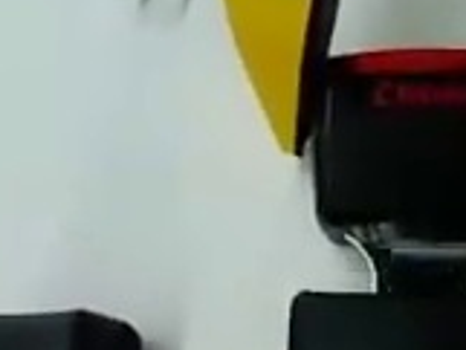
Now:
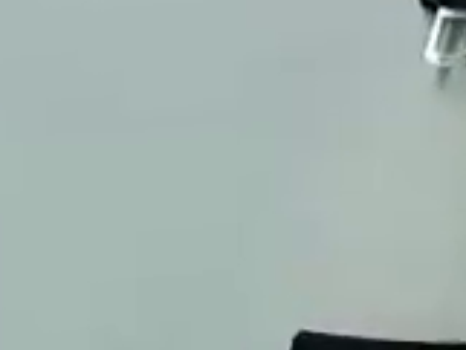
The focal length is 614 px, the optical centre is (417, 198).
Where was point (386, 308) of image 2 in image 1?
[64, 265]
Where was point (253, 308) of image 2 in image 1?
out of view
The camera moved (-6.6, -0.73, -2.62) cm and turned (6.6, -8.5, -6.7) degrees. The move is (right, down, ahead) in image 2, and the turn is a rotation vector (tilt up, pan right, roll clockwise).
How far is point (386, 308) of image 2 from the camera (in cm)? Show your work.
In image 1: (64, 265)
Lens distortion: too large to triangulate
Depth by eye ≈ 18.1 cm
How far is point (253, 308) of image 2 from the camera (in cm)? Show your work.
In image 1: out of view, so can't triangulate
Depth by eye ≈ 18.6 cm
